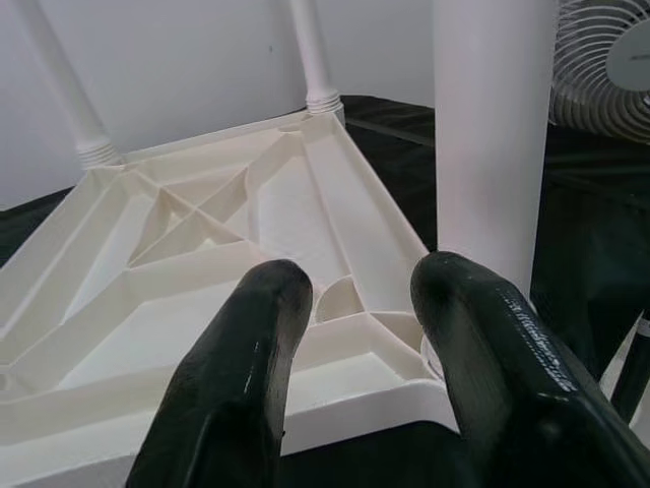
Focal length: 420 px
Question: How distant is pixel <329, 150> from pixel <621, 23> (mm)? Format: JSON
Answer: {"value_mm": 341}

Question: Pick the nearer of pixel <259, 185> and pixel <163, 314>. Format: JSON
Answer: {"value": "pixel <163, 314>"}

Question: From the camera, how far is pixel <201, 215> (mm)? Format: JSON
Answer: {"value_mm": 295}

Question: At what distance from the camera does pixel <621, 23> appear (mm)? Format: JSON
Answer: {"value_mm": 438}

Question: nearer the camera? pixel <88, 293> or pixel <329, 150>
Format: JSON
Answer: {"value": "pixel <88, 293>"}

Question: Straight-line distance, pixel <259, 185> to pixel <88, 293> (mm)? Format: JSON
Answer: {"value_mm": 163}

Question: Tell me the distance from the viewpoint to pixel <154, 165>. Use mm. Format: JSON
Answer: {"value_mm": 432}

